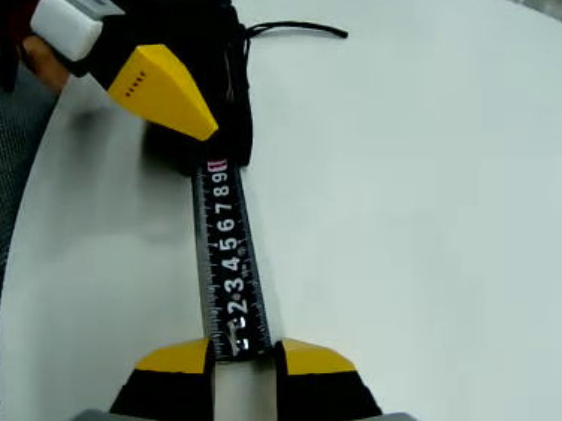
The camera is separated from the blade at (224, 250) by 14.0 centimetres.
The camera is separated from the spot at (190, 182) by 17.5 centimetres.
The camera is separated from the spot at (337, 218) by 16.5 centimetres.
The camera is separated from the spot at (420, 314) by 13.8 centimetres.
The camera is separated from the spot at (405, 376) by 12.2 centimetres.
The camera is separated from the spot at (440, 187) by 17.8 centimetres.
